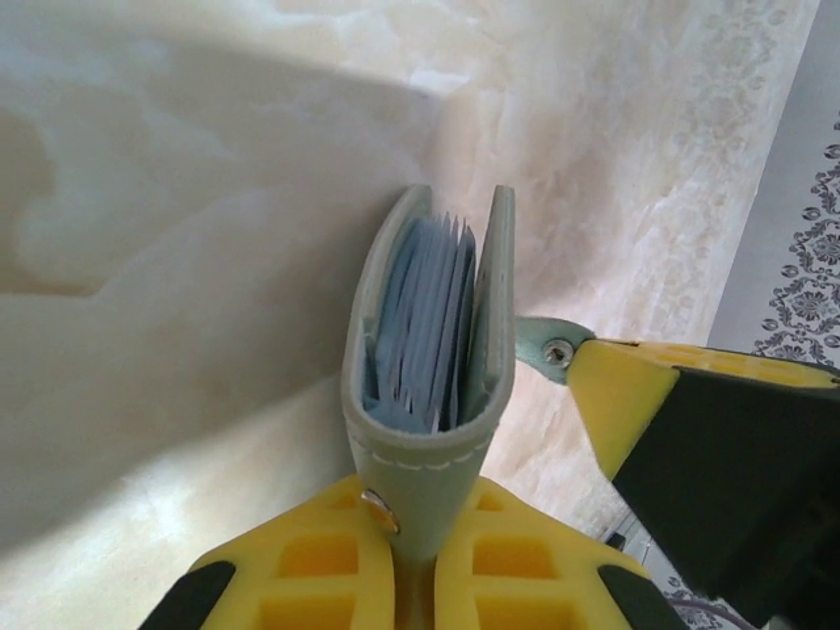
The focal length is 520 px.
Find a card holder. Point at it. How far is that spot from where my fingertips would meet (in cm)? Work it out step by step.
Where the fingertips would meet: pixel (415, 507), depth ≈ 9.4 cm
Card holder: pixel (427, 370), depth ≈ 8.3 cm
Forward = object depth − fingertip depth = 8.3 − 9.4 = -1.1 cm
Right of the fingertips ≈ 0.2 cm
Down from the fingertips ≈ -2.6 cm
Straight-line distance = √(forward² + right² + down²) = √((-1.1)² + 0.2² + (-2.6)²) = 2.8 cm
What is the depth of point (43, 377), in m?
0.074
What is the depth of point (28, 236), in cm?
6.8
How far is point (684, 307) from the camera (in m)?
0.393
